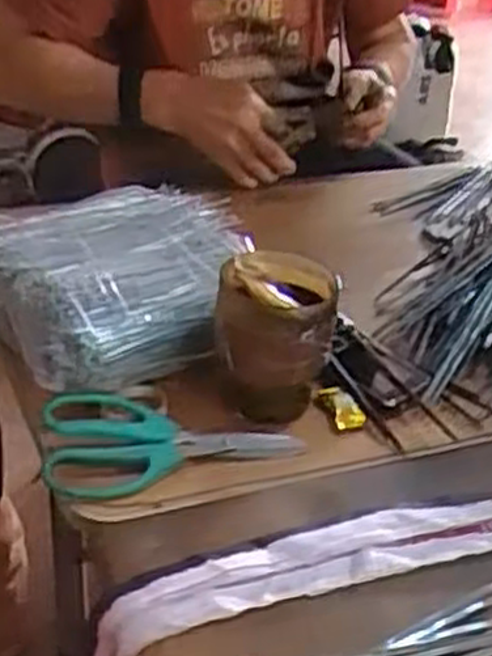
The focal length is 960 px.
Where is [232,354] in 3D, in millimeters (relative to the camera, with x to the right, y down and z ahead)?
(-10, 19, 677)

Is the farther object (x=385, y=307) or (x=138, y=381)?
(x=385, y=307)

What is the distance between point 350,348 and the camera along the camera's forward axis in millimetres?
793

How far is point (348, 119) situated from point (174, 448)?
0.56m

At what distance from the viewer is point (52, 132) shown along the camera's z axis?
1865mm

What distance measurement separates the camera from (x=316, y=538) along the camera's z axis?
0.60 m

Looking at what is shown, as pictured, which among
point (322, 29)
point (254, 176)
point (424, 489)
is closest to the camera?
point (424, 489)

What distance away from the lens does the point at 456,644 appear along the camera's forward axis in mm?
531

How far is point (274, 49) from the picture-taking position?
49.13 inches

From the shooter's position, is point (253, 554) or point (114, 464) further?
point (114, 464)

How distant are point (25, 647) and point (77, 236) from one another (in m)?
0.67

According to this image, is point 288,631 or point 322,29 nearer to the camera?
point 288,631

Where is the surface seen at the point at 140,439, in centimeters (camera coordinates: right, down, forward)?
(-7.4, 7.8, 67.0)

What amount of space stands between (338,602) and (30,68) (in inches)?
29.27

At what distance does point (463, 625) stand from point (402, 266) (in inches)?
18.82

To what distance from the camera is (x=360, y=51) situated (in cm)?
136.1

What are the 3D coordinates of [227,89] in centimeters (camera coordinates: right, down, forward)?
(-2.0, -25.1, 105.7)

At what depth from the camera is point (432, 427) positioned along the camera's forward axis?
752mm

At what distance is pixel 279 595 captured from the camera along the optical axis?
56.4 cm

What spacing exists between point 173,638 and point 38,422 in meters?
0.22

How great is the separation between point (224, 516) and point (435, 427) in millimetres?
214

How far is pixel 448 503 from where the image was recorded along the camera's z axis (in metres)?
0.65

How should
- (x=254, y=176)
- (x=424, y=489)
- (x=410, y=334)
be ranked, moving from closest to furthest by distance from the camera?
(x=424, y=489) → (x=410, y=334) → (x=254, y=176)
